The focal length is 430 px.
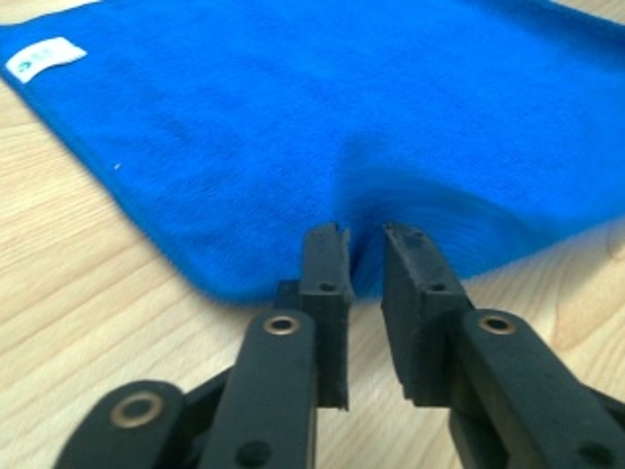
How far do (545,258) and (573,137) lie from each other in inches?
3.38

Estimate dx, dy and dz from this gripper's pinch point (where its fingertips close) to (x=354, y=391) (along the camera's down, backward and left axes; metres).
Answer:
(0.043, -0.021, -0.002)

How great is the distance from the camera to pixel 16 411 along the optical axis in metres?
0.123

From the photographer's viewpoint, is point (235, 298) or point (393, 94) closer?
point (235, 298)

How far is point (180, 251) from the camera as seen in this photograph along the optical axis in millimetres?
158

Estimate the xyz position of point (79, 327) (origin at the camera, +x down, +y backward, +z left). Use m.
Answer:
(0.030, -0.140, 0.077)

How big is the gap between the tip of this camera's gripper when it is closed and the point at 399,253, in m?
0.023

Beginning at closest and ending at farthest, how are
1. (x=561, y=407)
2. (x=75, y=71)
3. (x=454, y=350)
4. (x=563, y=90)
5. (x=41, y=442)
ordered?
1. (x=561, y=407)
2. (x=454, y=350)
3. (x=41, y=442)
4. (x=75, y=71)
5. (x=563, y=90)

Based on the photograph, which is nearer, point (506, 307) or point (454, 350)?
point (454, 350)

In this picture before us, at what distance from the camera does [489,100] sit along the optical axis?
231mm

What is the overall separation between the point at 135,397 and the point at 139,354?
0.274ft

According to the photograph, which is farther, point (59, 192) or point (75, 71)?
point (75, 71)

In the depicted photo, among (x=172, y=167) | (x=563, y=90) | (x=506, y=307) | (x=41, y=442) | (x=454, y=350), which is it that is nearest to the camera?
(x=454, y=350)

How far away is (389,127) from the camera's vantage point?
21.0cm

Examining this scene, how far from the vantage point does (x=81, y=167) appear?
181mm

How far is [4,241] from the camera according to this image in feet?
0.513

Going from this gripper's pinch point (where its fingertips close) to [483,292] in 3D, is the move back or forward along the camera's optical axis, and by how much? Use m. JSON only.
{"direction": "forward", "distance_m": 0.047}

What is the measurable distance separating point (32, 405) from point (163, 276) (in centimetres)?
5.3

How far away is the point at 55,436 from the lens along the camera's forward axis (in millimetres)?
120

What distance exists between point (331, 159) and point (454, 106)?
82 mm

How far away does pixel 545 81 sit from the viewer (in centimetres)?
24.7

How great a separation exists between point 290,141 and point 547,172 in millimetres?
124

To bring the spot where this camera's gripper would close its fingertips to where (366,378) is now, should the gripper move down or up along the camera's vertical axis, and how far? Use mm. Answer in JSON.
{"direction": "down", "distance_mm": 39}

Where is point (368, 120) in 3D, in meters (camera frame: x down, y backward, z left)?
(-0.057, -0.212, -0.028)

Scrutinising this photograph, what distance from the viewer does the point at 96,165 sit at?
180 mm

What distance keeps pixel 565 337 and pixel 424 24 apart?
0.218m

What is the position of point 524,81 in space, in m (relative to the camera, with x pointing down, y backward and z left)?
(-0.090, -0.245, -0.124)
